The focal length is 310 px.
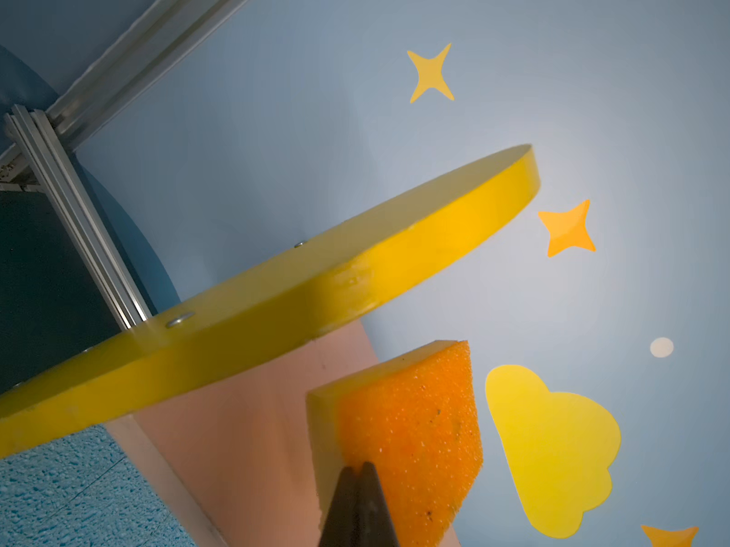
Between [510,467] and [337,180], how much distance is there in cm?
41.1

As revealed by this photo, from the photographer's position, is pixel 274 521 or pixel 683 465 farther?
pixel 683 465

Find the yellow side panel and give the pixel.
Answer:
[352, 284]

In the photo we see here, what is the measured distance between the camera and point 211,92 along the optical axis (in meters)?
0.388

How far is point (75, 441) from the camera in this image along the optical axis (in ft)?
0.823

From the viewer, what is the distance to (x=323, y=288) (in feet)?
0.208

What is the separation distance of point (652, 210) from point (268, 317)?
0.399 meters

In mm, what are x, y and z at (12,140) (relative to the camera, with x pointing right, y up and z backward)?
(-432, 152, -378)

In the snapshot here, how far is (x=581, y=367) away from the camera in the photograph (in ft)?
1.158

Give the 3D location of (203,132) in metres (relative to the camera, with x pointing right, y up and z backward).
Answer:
(-0.206, 0.165, -0.400)

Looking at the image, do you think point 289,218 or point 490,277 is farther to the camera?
point 289,218

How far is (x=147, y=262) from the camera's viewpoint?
0.455m

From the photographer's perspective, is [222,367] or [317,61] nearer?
[222,367]

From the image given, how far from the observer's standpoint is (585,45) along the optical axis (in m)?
0.310

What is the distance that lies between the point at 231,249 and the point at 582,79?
0.432m

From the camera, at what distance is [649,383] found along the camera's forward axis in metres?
0.341

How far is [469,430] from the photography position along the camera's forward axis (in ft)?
0.436

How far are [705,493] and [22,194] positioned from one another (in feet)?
3.074
